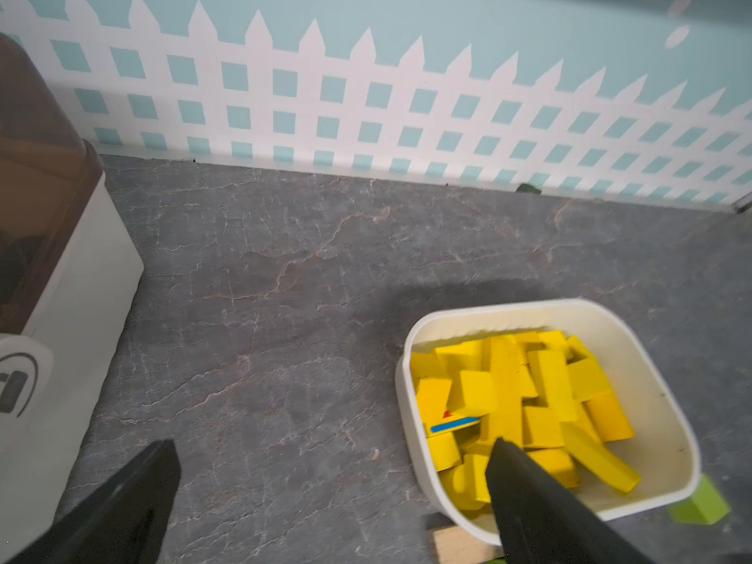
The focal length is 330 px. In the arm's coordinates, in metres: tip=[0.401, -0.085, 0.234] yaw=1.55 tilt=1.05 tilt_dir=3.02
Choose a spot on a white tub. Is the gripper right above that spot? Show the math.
White tub: at (663, 454)
Spot straight below the gripper: (287, 488)
Gap right in the picture: about 0.327 m
Gap up in the picture: about 0.023 m
Picture right, in the arm's axes = (cos(yaw), sin(yaw)) = (cos(1.55), sin(1.55)) = (0.021, 1.000)
Picture up, in the arm's axes = (-sin(yaw), cos(yaw)) = (-1.000, 0.021)
Move = gap right * picture right + gap up * picture up = 0.327 * (0.021, 1.000) + 0.023 * (-1.000, 0.021) = (-0.016, 0.327) m
Goal = tip + move = (0.401, -0.085) + (-0.016, 0.327) = (0.385, 0.242) m
Length of the move = sqrt((-0.016)^2 + 0.327^2) = 0.327 m
Lined up (within 0.02 m)? 0.327 >= 0.02, so no
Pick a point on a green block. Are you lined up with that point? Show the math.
Green block: at (705, 509)
Spot straight below the gripper: (287, 488)
Gap right in the picture: about 0.364 m
Gap up in the picture: about -0.015 m
Picture right, in the arm's axes = (cos(yaw), sin(yaw)) = (cos(1.55), sin(1.55)) = (0.021, 1.000)
Picture up, in the arm's axes = (-sin(yaw), cos(yaw)) = (-1.000, 0.021)
Move = gap right * picture right + gap up * picture up = 0.364 * (0.021, 1.000) + (-0.015) * (-1.000, 0.021) = (0.023, 0.364) m
Goal = tip + move = (0.401, -0.085) + (0.023, 0.364) = (0.424, 0.279) m
Length of the move = sqrt(0.023^2 + 0.364^2) = 0.365 m
Lined up (within 0.02 m)? 0.365 >= 0.02, so no
